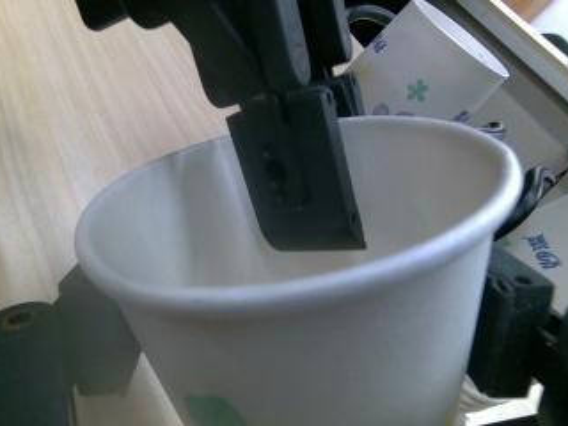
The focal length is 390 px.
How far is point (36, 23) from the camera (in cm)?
26.4
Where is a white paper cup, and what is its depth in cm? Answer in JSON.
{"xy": [430, 75], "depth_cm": 15.4}
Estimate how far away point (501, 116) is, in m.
1.35
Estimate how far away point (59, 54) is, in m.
0.26
